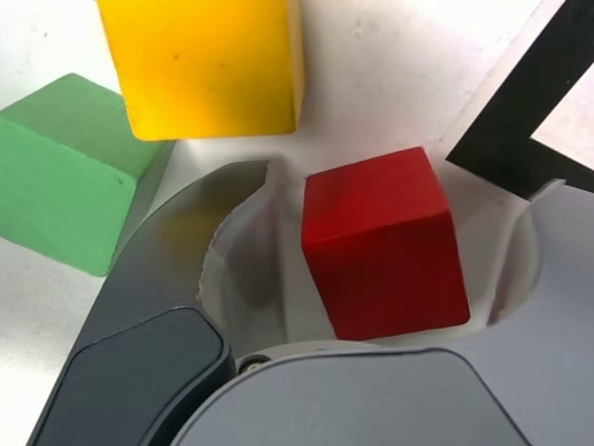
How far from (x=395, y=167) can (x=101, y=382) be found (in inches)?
4.01

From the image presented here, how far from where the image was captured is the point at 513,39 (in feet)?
0.41

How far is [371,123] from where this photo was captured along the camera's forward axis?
0.465 feet

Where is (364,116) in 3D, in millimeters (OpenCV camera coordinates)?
(21, -33, 140)

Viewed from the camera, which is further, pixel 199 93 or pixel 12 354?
pixel 12 354

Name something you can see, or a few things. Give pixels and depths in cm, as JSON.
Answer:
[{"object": "green cube", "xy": [56, 175], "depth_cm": 11.4}, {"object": "yellow cube", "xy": [199, 39], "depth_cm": 9.3}, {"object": "red cube", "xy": [384, 244], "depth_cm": 11.9}]

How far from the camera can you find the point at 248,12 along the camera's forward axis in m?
0.09

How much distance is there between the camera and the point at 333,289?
12.6 centimetres

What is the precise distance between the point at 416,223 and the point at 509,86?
0.05 meters

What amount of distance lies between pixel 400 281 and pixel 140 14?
0.09 m

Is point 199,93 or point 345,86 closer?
point 199,93

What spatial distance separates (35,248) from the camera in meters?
0.13

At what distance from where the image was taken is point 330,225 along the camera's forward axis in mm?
124

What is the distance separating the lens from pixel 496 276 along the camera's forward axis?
0.562 ft

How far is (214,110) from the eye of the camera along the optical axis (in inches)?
3.97

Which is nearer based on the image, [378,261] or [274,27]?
[274,27]

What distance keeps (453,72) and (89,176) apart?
0.349ft

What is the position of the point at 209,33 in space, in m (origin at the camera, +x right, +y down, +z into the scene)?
(-0.018, -0.040, 0.092)
